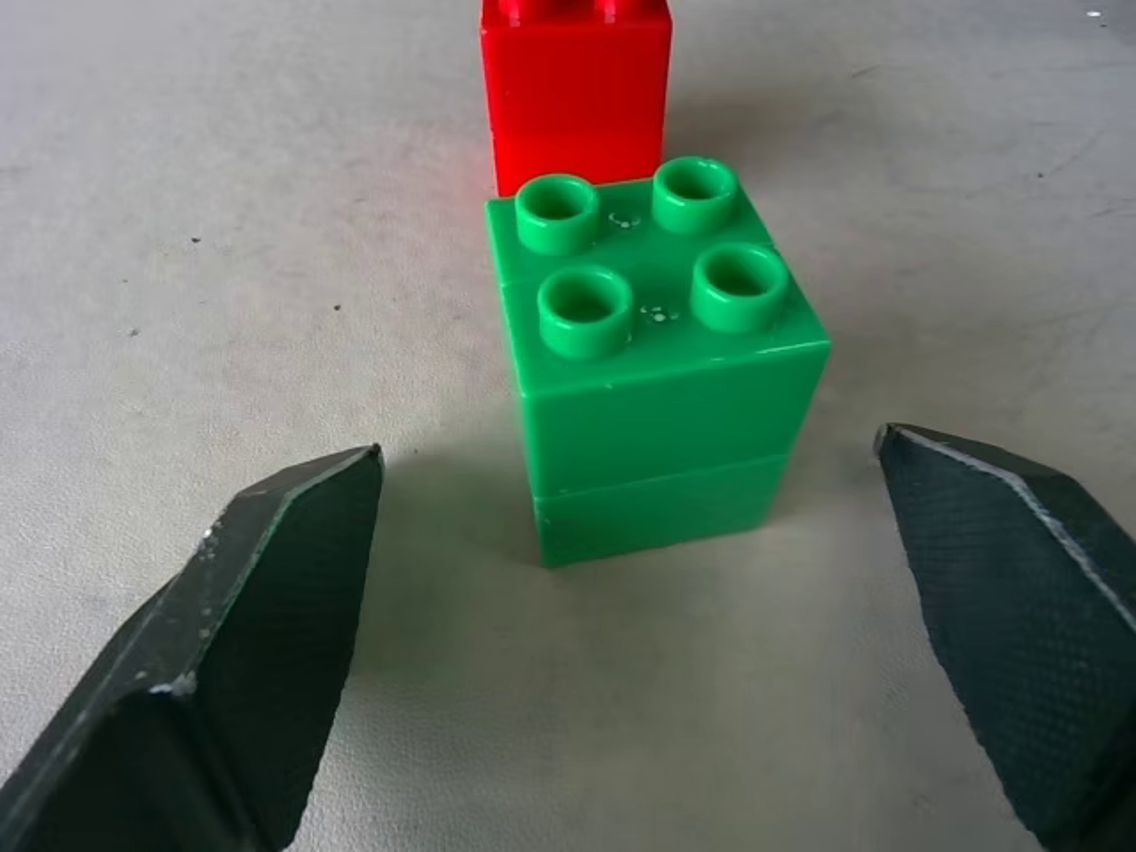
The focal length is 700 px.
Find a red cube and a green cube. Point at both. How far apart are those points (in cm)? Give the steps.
Red cube: pixel (577, 87), depth ≈ 11.5 cm
Green cube: pixel (655, 354), depth ≈ 7.1 cm
Difference in the image plane ≈ 5.0 cm
Depth difference = 11.5 - 7.1 = 4.4 cm
Straight-line distance = √(difference in the image plane² + depth difference²) = √(5.0² + 4.4²) = 6.7 cm
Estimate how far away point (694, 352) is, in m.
0.07
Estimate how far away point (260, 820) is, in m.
0.06
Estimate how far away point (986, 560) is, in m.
0.07
